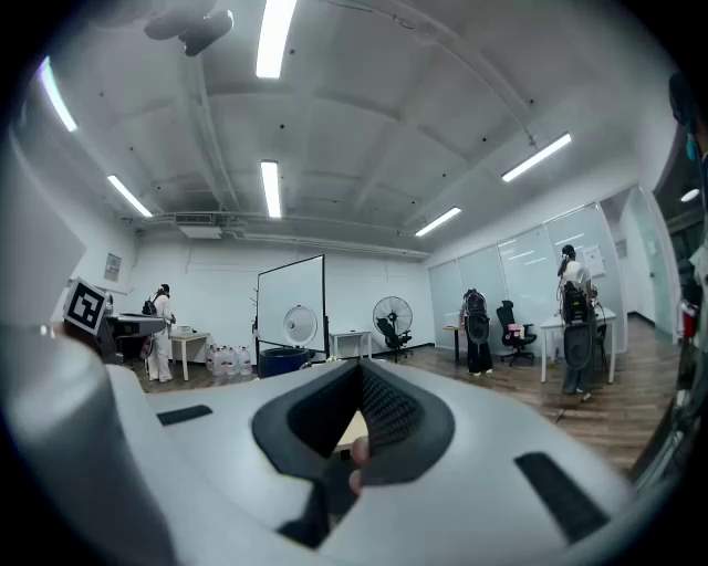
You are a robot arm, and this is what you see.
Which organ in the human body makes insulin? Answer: The pancreas
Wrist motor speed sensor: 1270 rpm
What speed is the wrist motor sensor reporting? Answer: 1270 rpm
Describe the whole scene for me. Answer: This is a wide fisheye view of a white room with long ceiling lights and a brown wood-look floor. A few people stand at tables around the room, some wearing packs on their backs, and there is a whiteboard, a large fan and office chairs. A pale gripper with dark jaws fills the foreground.
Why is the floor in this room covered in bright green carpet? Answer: The floor isn't green carpet; it has a brown wood-look surface.
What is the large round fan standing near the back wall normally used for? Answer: Moving air to cool people
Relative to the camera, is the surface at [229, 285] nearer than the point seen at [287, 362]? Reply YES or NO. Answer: NO
